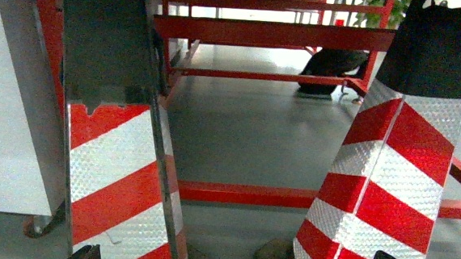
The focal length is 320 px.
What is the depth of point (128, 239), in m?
0.46
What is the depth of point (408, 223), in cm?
53.3
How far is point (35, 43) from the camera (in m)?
0.71
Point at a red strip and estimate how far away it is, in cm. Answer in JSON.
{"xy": [120, 201], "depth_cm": 43.1}
